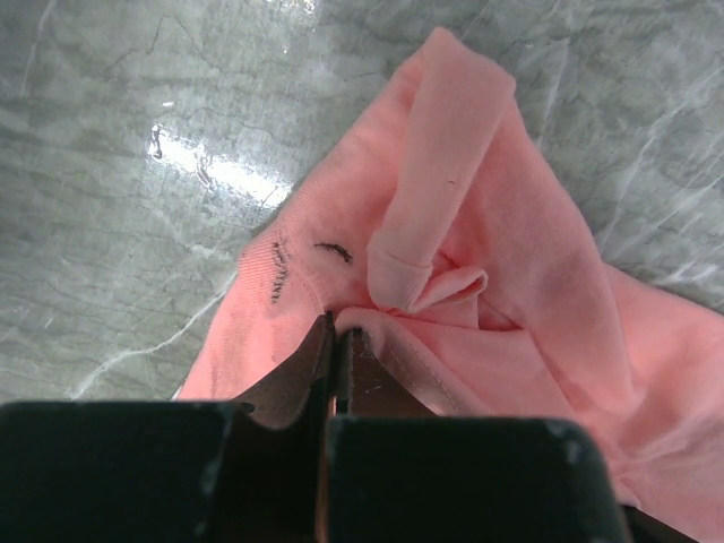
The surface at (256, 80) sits 12.4 centimeters from the camera.
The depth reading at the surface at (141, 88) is 12.5 centimeters.
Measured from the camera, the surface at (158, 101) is 12.7 centimeters away.
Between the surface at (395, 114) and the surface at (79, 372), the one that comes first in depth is the surface at (395, 114).
